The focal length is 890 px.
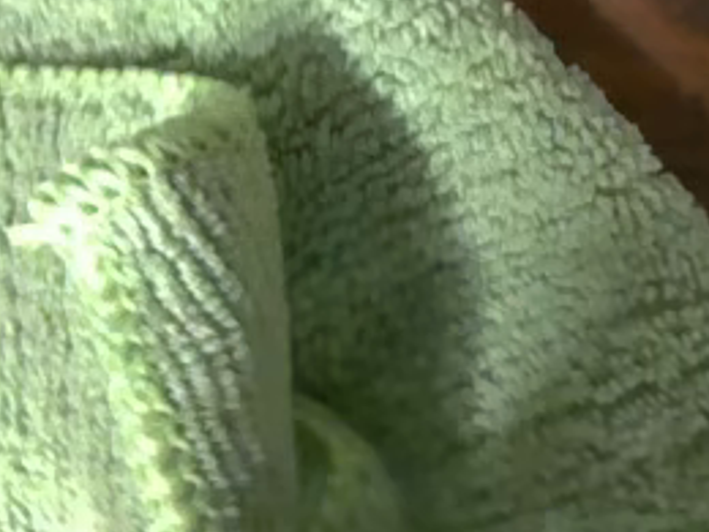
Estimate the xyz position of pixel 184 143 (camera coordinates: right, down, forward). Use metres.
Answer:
(-0.016, -0.012, 0.092)

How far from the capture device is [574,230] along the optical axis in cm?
9.2

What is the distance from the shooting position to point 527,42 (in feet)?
0.299

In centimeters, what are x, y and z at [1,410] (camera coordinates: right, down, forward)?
(-4.4, 1.9, 12.3)

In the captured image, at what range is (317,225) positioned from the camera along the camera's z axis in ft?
0.336

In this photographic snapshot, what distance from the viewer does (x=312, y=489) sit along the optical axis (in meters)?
0.102

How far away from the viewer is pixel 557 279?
93mm

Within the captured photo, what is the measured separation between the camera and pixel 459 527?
0.100 m

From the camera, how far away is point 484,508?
0.322 feet

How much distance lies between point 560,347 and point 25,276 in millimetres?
66

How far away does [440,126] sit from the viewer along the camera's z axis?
95mm

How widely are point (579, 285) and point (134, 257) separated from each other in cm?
4.5

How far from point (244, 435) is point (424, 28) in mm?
46

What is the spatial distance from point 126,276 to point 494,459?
0.140 ft

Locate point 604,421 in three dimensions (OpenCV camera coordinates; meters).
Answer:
(0.027, 0.017, 0.092)

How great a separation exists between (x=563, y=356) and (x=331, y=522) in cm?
3.2

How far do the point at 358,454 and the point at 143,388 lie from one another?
0.98 inches

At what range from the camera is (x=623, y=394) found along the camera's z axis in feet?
0.299
